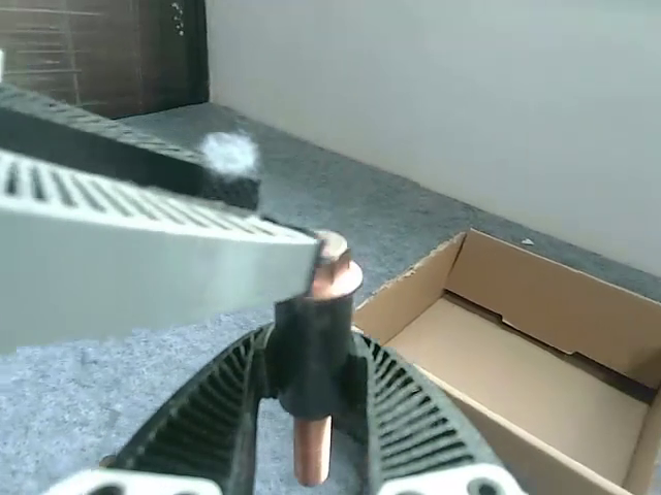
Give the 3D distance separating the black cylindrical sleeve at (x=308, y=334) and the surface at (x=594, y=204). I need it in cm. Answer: They're about 41.1 cm apart.
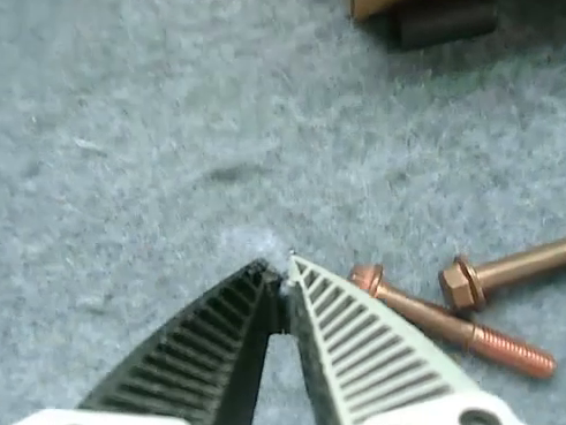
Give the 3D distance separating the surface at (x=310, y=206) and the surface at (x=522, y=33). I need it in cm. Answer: They're about 10.2 cm apart.
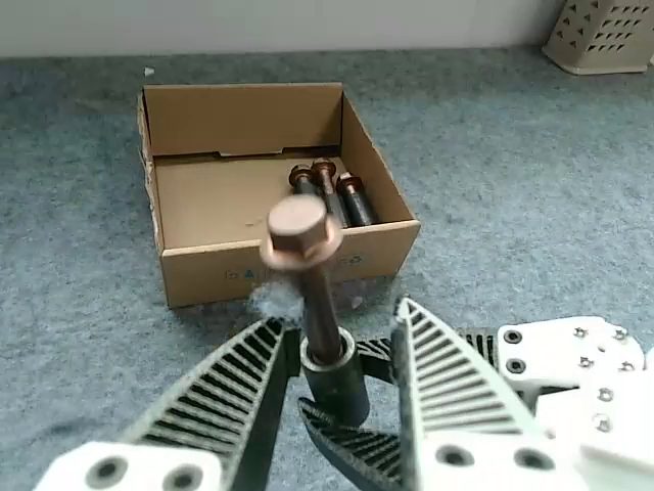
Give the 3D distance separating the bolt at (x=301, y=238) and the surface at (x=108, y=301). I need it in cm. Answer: They're about 20.9 cm apart.
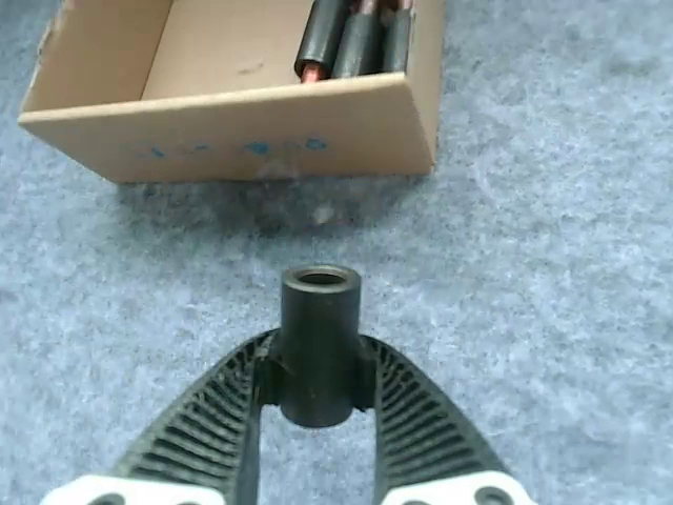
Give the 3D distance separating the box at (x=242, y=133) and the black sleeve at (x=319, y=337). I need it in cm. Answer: They're about 8.9 cm apart.
